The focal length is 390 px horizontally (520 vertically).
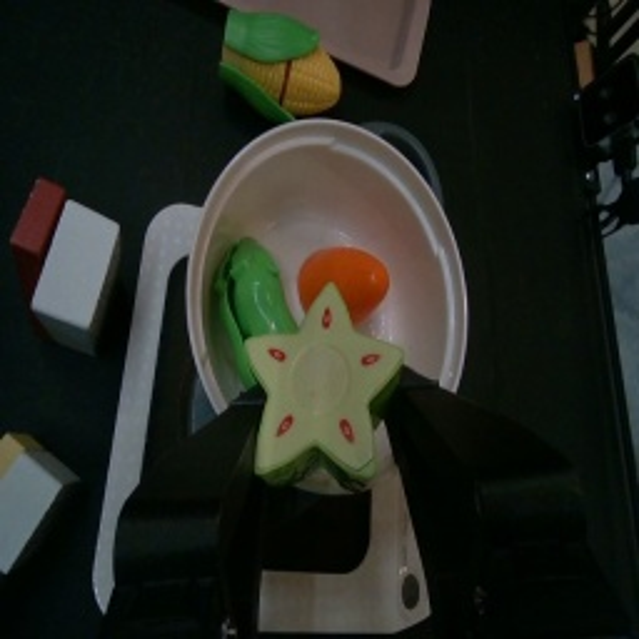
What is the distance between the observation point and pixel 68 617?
210mm

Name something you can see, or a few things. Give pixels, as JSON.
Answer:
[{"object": "white pot", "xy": [425, 238]}, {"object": "green vegetable", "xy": [253, 283]}]

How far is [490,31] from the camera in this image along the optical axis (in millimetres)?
353

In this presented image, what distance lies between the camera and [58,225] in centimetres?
16.8

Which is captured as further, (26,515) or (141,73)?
(141,73)

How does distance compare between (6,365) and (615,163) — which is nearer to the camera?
(6,365)

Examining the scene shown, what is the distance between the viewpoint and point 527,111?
34.9 cm

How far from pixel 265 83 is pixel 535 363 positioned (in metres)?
0.259

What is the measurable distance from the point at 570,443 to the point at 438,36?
0.908 feet

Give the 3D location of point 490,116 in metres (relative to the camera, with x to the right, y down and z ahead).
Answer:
(0.147, -0.134, 0.337)

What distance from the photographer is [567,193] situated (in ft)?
1.135

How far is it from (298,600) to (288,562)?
0.015 m

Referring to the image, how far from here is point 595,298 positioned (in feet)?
1.098

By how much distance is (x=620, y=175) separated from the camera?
1.119 feet

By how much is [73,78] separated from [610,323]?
0.435 m

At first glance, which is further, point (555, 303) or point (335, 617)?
point (555, 303)

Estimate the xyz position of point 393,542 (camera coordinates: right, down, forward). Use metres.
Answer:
(0.042, 0.096, 0.225)

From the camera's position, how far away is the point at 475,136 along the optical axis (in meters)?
0.329
